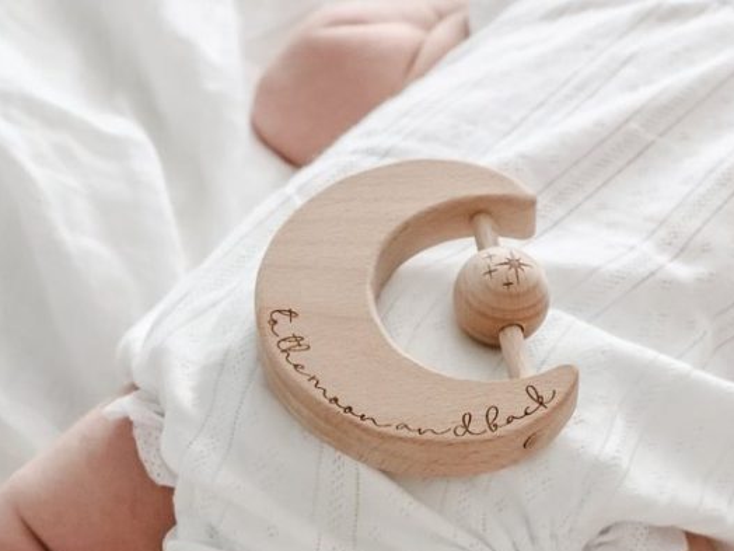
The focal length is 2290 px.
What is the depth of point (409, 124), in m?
0.780
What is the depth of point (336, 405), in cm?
66.1
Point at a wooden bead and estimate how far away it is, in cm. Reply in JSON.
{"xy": [500, 293], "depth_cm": 67.7}
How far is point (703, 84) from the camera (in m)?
0.810
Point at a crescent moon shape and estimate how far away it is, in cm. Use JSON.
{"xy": [356, 344], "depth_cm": 67.4}
